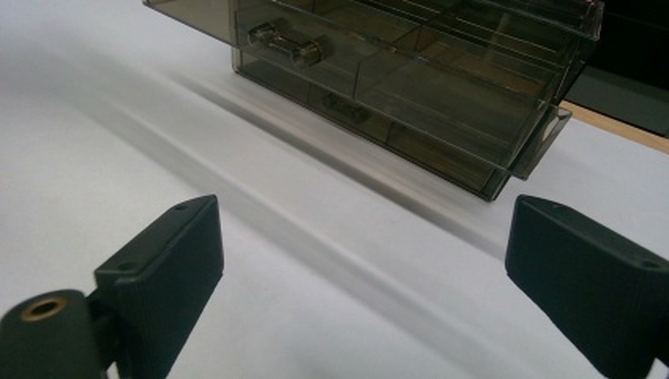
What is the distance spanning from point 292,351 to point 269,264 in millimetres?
43

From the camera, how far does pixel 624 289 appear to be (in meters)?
0.064

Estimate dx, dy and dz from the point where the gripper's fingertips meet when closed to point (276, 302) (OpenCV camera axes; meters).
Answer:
(-0.034, 0.043, 0.039)

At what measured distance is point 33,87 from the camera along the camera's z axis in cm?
24.0

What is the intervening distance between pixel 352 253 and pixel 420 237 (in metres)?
0.042

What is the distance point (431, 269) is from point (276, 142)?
0.426 feet

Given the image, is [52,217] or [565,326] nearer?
[565,326]

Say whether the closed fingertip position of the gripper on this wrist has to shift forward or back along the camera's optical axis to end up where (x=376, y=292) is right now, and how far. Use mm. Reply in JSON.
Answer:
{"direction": "forward", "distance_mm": 50}

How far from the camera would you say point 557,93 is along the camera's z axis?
170 millimetres

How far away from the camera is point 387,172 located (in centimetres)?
23.1

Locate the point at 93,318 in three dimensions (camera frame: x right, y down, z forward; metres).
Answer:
(-0.040, 0.022, 0.057)

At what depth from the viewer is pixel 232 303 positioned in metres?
0.147

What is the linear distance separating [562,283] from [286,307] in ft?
0.351

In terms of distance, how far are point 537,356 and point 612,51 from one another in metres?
1.746

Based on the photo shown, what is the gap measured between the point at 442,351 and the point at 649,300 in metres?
0.099

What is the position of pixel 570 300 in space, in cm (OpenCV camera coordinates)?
(5.3, 2.5, 7.6)

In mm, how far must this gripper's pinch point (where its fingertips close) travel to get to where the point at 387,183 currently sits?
113

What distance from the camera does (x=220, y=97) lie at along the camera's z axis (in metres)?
0.269

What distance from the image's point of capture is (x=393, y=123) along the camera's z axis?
0.770ft

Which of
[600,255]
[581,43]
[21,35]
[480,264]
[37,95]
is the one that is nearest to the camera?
[600,255]

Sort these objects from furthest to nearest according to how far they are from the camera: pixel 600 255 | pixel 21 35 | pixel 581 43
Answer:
pixel 21 35
pixel 581 43
pixel 600 255

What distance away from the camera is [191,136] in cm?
22.7

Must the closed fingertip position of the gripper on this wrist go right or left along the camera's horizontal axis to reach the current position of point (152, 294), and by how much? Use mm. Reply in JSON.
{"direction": "left", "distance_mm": 41}

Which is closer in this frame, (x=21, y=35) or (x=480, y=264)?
(x=480, y=264)

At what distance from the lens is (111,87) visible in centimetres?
25.5

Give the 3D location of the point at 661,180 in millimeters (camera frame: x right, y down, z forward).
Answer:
(267, -7, 278)
